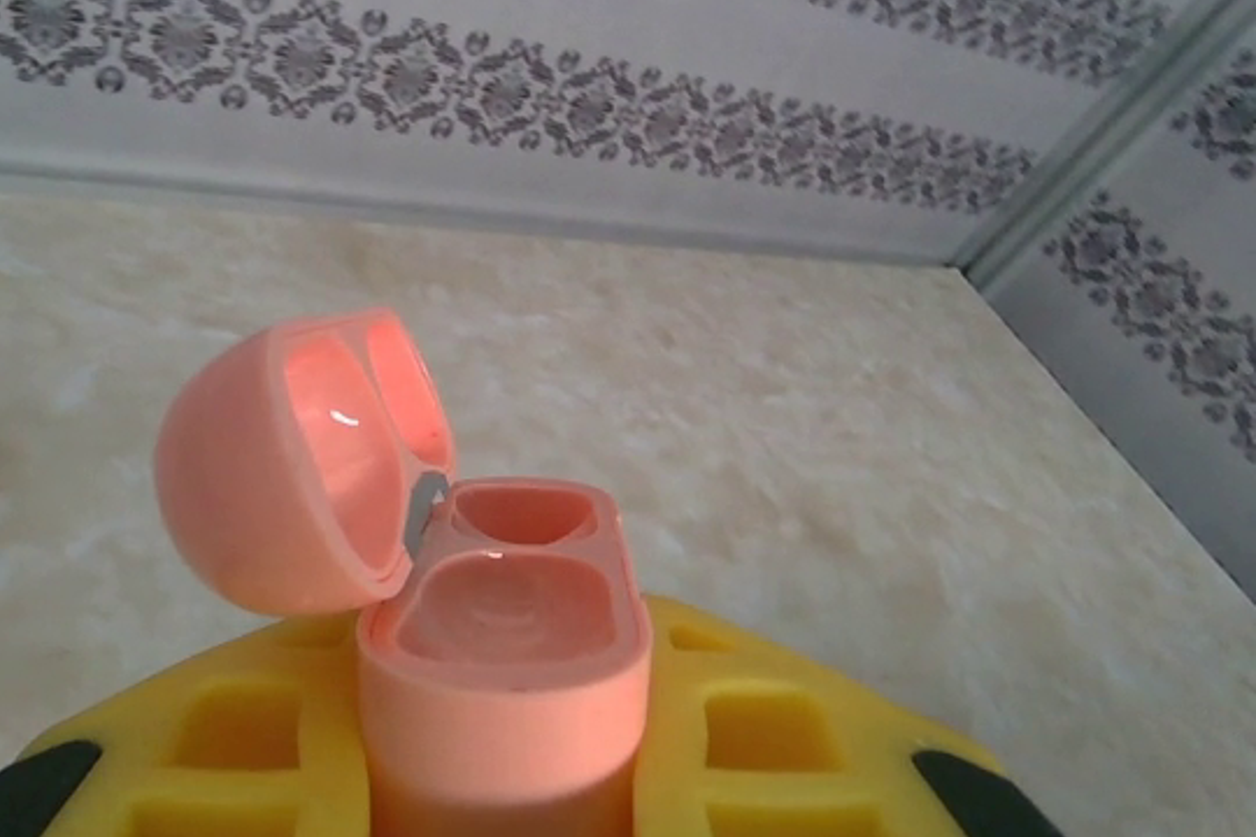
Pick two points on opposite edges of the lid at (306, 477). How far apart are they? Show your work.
Physical size ≈ 2.1 cm
Edges: (270, 329), (340, 611)
Size in pixels = √((340 - 270)² + (611 - 329)²) = 291 px
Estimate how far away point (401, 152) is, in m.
0.532
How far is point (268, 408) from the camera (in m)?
0.061
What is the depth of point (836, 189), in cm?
69.5
